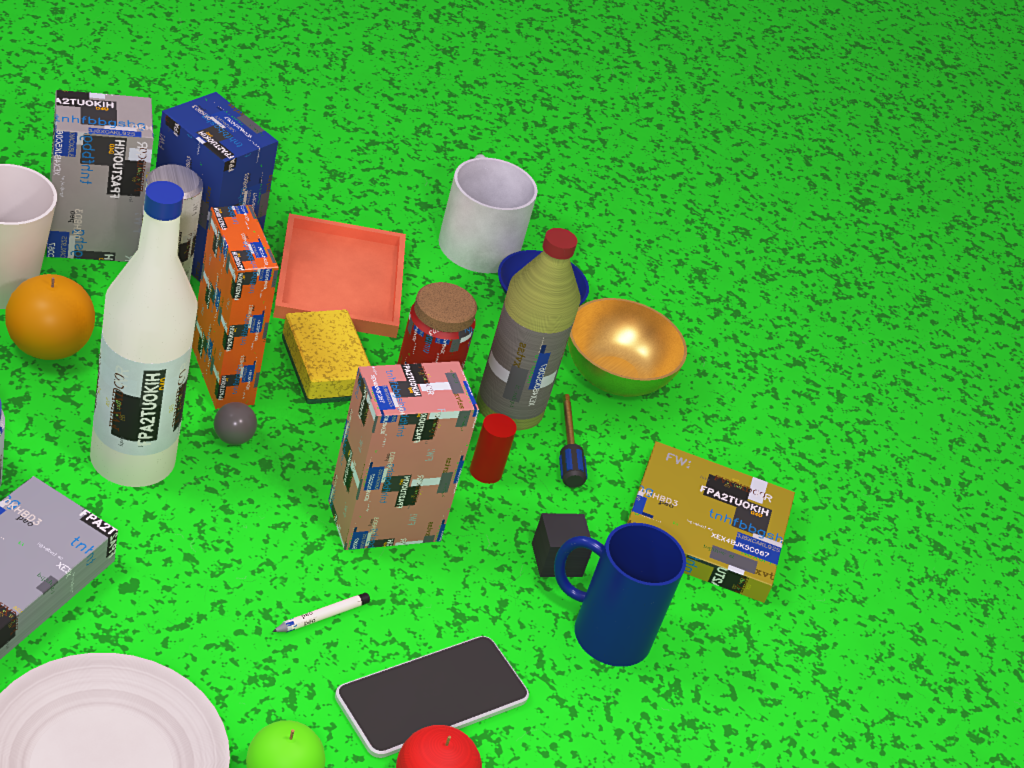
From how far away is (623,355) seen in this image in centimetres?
190.3

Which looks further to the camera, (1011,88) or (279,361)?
(1011,88)

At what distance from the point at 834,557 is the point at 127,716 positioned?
69.6cm

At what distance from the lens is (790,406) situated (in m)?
1.911

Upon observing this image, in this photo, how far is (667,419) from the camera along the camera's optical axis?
1.852m

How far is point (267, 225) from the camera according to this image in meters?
1.937

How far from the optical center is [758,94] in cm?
235.7

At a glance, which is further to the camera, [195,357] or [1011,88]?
[1011,88]

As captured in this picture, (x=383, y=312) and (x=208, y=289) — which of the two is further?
(x=383, y=312)

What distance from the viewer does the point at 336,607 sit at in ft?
5.130

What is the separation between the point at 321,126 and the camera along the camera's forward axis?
6.859 feet

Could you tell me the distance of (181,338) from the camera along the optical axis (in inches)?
60.10

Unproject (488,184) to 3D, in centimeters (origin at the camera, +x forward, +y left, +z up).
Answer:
(198.8, 2.6, 21.7)

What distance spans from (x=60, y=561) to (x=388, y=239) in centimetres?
59.5

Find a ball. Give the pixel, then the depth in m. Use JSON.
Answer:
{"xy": [235, 423], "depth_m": 1.663}

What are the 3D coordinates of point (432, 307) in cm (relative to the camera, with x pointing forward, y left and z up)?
(166.4, 7.2, 7.0)

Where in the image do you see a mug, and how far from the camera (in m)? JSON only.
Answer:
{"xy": [621, 600], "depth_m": 1.544}

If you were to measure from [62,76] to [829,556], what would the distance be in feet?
3.280

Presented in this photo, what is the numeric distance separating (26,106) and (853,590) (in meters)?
1.022
